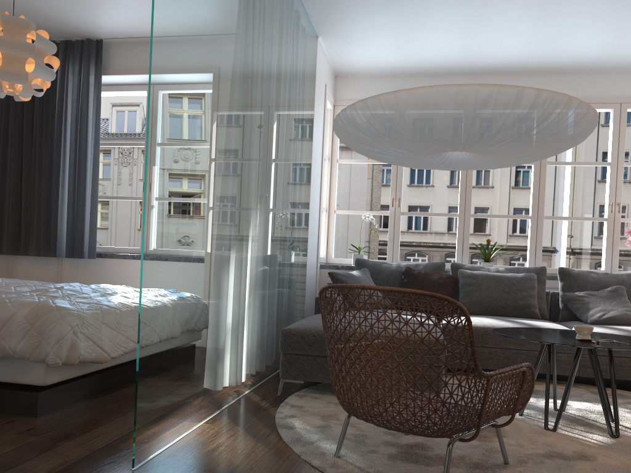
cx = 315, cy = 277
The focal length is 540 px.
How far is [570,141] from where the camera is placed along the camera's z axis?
9.58 ft

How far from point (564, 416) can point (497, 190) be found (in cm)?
5741

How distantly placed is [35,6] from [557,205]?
56041mm

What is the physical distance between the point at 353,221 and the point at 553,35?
58.8 m

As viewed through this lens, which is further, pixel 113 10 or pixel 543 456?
pixel 113 10

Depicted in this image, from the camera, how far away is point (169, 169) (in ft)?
7.05

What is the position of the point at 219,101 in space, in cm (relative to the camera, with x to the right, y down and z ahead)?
(-46, -84, 261)

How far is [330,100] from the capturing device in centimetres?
548

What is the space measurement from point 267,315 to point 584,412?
2.01 m

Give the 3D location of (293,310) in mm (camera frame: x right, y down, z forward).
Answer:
(-180, 266, 4359)

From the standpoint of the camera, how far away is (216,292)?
8.89 feet

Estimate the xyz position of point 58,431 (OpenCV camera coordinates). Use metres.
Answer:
(-1.12, 0.67, 2.39)

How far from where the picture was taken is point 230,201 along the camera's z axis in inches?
111

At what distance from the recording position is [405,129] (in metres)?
2.77

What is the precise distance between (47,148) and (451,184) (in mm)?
57452

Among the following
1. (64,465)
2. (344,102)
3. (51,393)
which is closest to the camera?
(64,465)

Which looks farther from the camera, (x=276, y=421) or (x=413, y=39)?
(x=413, y=39)

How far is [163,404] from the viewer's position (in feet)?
7.22

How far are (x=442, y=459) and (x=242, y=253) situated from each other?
1.52 meters

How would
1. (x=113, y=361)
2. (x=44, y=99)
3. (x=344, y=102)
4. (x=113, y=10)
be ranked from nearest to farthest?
1. (x=113, y=361)
2. (x=113, y=10)
3. (x=44, y=99)
4. (x=344, y=102)

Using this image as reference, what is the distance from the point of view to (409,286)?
4.75m

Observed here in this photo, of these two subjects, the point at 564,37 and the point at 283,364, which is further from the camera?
the point at 564,37

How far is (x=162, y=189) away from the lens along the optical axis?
82.6 inches
